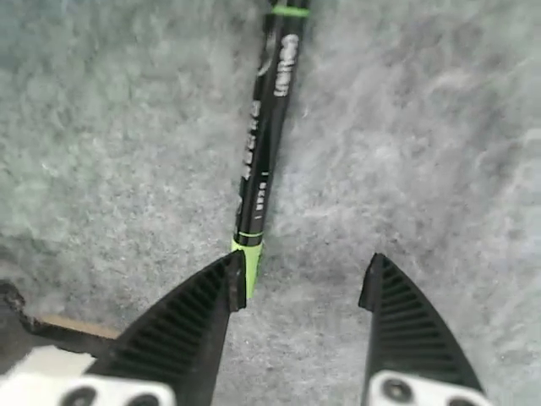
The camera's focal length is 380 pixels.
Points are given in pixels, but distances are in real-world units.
Point (496, 41) and point (517, 336) are 11.6 centimetres apart.
Between point (412, 350) and point (113, 282), the distance is 10.9 centimetres.
Of point (412, 350) and point (317, 221), nearest the camera position is point (412, 350).
Between point (517, 336) and point (496, 41), the one closer to the camera is point (496, 41).
The distance from the camera to point (113, 282) comes out to 14.4 centimetres.
